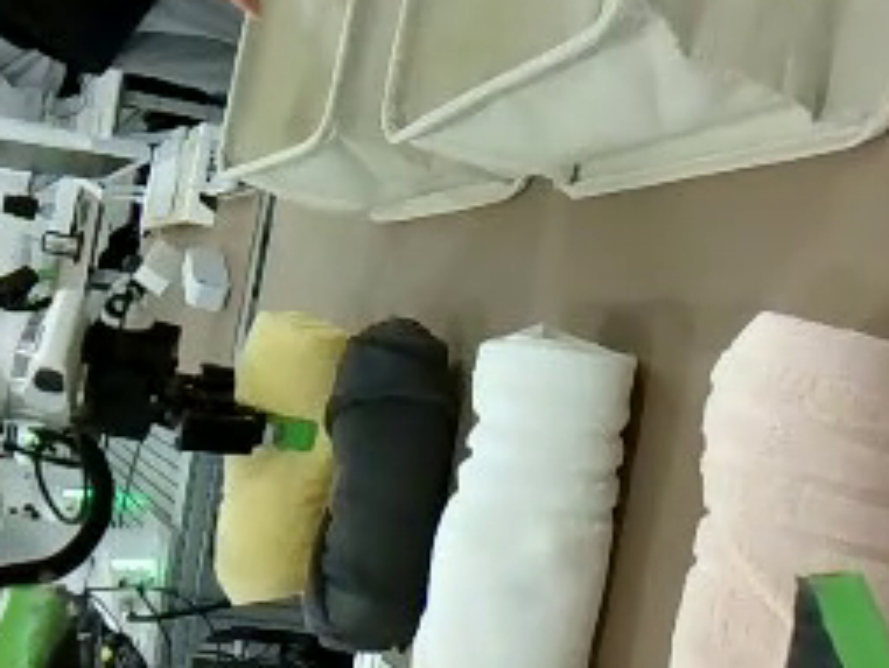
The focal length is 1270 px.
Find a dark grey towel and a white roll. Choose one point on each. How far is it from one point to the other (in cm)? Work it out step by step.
Dark grey towel: pixel (393, 410), depth ≈ 77.8 cm
White roll: pixel (523, 536), depth ≈ 58.6 cm
Gap in the image plane ≈ 8.1 cm
Depth gap = 77.8 - 58.6 = 19.2 cm
Distance = √(gap in the image plane² + depth gap²) = √(8.1² + 19.2²) = 20.8 cm
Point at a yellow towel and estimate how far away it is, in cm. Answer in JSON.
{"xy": [274, 491], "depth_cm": 90.7}
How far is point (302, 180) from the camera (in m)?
0.876
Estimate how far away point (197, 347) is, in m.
2.306
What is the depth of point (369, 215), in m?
1.041
